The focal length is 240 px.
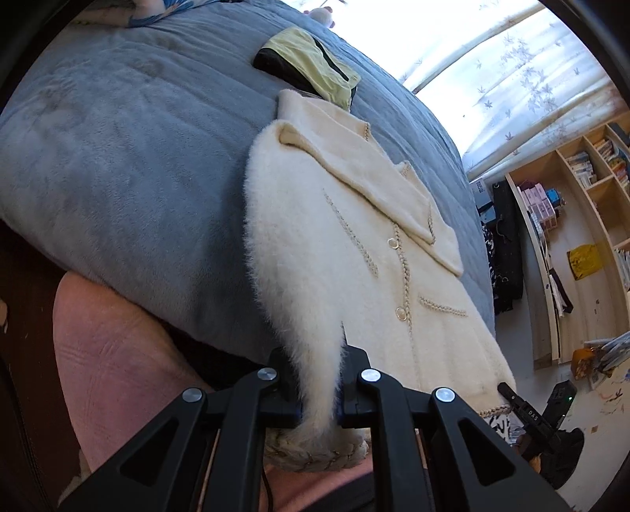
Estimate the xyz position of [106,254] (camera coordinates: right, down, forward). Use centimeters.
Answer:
(-18.4, -1.2, 15.7)

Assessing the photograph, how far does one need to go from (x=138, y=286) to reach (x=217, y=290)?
77mm

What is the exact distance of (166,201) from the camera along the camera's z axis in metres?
0.207

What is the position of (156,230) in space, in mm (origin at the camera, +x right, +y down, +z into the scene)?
(-150, -36, 194)

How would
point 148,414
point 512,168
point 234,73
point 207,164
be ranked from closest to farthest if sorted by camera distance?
point 148,414 < point 207,164 < point 234,73 < point 512,168

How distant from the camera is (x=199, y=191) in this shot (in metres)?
0.235

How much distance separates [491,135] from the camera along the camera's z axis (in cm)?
106.3

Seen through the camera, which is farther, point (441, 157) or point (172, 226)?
point (441, 157)

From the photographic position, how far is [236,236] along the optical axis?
24.6 cm

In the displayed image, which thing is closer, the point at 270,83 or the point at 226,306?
the point at 226,306

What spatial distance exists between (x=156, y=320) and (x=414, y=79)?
1611 millimetres

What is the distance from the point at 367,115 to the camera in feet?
1.913

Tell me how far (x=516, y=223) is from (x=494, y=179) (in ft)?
1.258

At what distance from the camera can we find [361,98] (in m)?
0.609

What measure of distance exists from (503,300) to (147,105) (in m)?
1.678

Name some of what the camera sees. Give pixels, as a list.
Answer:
- wooden bookshelf (583,221)
- fluffy cream jacket (354,252)

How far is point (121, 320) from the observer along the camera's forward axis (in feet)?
0.511

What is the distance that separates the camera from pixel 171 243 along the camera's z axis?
200mm
